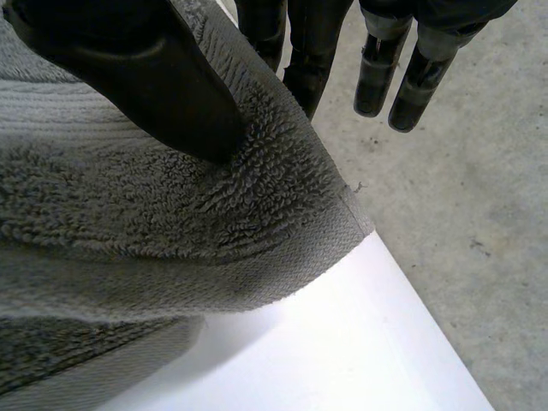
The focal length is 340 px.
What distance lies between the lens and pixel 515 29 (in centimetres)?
42.5

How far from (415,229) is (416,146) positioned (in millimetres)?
121

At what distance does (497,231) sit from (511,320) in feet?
0.387

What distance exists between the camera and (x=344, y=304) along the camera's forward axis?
32.0cm

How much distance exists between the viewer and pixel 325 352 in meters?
0.259

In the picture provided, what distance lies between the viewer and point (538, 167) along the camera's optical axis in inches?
16.47

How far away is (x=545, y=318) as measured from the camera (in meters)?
0.421

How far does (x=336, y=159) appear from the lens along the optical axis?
55.4 cm

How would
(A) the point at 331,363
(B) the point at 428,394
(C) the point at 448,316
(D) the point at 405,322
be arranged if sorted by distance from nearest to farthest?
(A) the point at 331,363 → (B) the point at 428,394 → (D) the point at 405,322 → (C) the point at 448,316

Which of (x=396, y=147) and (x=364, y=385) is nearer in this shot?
(x=364, y=385)

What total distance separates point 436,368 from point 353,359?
0.591ft

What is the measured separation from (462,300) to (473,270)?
4.5 cm

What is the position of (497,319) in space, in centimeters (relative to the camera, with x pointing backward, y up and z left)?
(-44.8, -15.7, -30.3)

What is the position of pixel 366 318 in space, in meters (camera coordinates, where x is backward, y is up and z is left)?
(-0.336, -0.116, -0.095)

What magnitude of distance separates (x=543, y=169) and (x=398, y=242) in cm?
20.1

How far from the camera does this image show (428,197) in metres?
0.485

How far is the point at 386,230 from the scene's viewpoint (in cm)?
51.8

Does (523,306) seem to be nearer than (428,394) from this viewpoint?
No

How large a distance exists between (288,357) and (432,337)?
0.992 ft

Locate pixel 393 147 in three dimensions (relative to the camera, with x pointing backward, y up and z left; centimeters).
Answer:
(-50.8, 8.3, -18.5)

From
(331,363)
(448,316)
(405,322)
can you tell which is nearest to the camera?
(331,363)

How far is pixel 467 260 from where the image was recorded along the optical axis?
46.3 centimetres

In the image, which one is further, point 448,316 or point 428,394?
point 448,316
